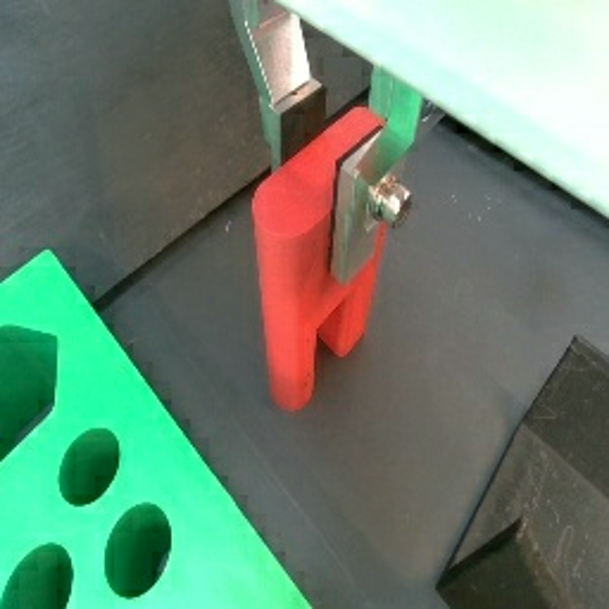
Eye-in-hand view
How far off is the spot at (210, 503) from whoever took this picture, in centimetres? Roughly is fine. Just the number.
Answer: 13
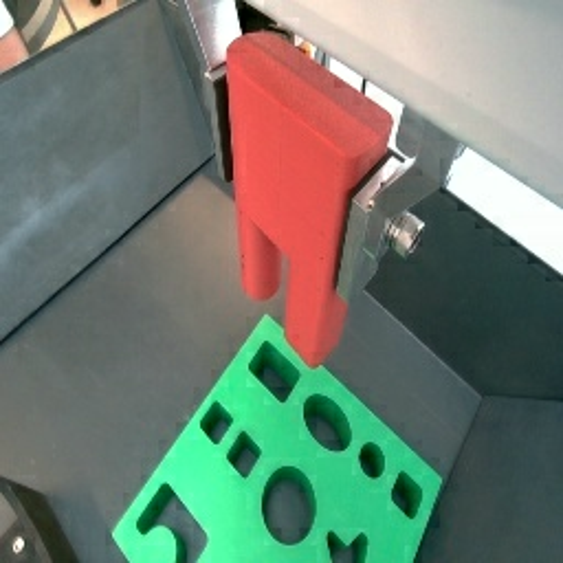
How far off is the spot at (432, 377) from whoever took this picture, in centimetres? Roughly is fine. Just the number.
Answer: 44
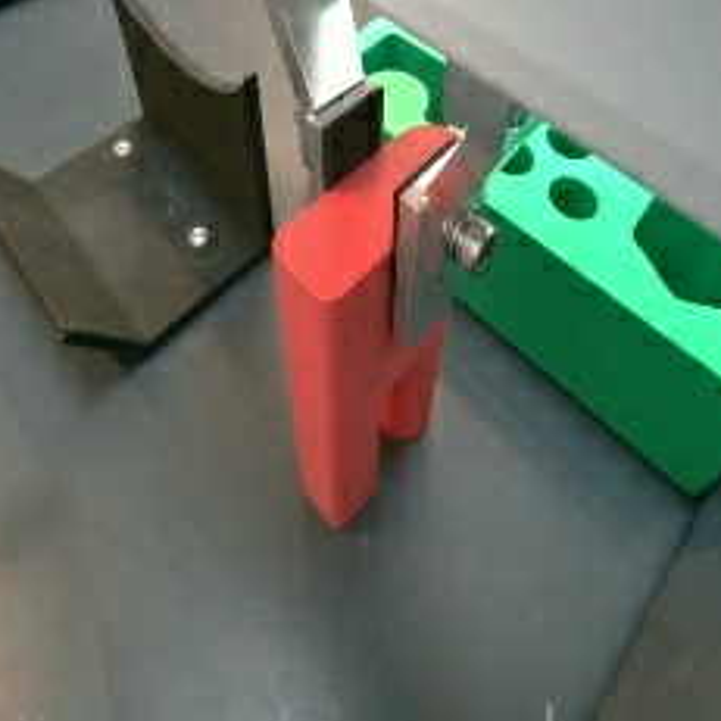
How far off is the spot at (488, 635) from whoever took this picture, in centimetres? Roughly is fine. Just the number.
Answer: 18
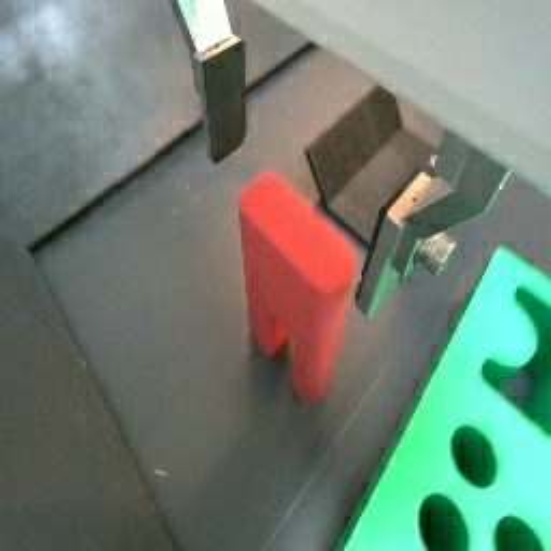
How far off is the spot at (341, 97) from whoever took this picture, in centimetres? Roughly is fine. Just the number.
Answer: 37
